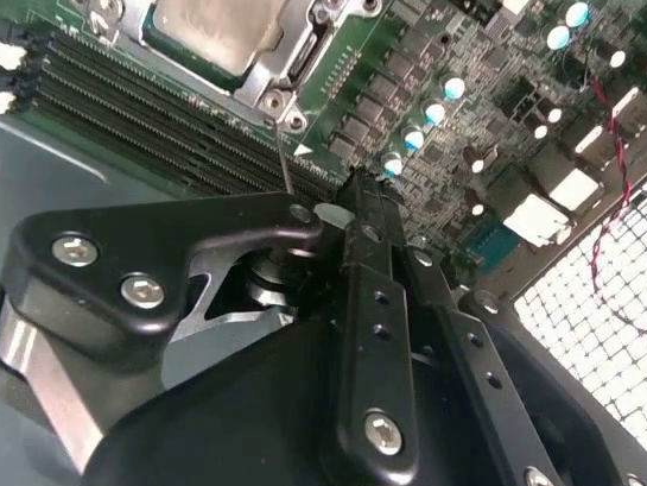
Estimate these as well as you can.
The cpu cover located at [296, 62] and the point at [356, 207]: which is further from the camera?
cpu cover located at [296, 62]
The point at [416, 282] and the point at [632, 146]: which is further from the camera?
point at [632, 146]
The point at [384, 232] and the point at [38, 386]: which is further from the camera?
point at [384, 232]
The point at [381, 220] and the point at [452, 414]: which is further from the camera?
point at [381, 220]
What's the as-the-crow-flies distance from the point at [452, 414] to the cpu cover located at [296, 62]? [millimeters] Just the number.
145
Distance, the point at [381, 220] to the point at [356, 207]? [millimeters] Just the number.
8
